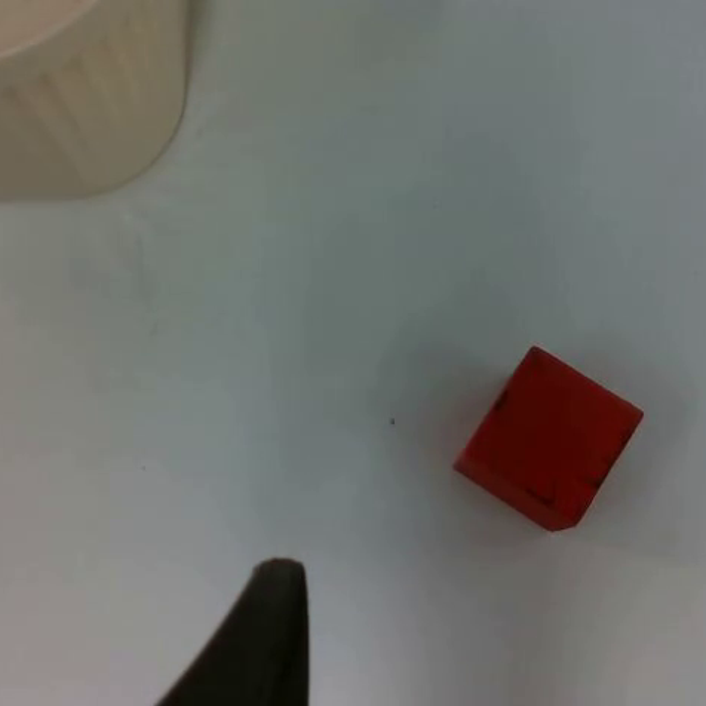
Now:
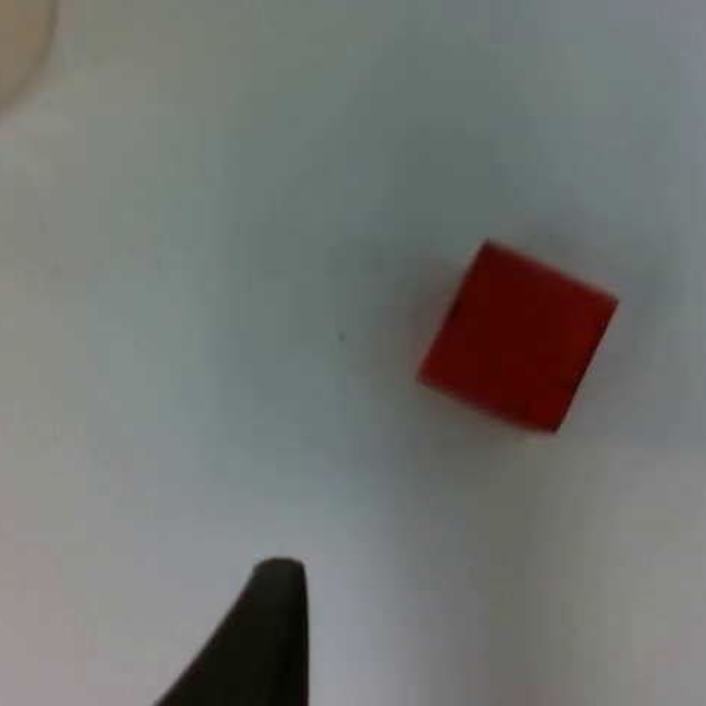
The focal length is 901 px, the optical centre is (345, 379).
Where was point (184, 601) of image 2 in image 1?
hidden
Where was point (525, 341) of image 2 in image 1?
[558, 438]
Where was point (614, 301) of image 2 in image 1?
[638, 415]
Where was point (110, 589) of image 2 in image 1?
[151, 622]
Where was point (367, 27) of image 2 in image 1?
[445, 168]
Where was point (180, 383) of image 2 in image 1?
[243, 444]
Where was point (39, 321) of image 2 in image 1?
[129, 373]
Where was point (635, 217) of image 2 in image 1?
[661, 354]
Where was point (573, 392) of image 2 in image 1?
[595, 488]
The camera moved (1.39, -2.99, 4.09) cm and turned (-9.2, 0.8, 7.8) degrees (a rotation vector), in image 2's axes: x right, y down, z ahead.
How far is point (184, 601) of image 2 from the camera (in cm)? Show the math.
Same point in image 1: hidden, so can't triangulate
Depth ≈ 34.3 cm
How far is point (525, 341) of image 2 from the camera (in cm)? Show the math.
Same point in image 1: (558, 438)
Lens distortion: small
Without the rotation = (558, 438) rotated by (9.2, -0.8, -7.8) degrees = (542, 265)
Parallax in y = 265 - 341 = -76 px
Pixels from centre = 265 - 379 = -114 px
Depth = (focal length × move down - pixels from centre × move ahead) / parallax = (901 × (-2.99) - (-114) × 4.09) / (-76) = (-2693.99 - (-466.26)) / (-76) = -2227.73 / (-76) = 29.3 cm
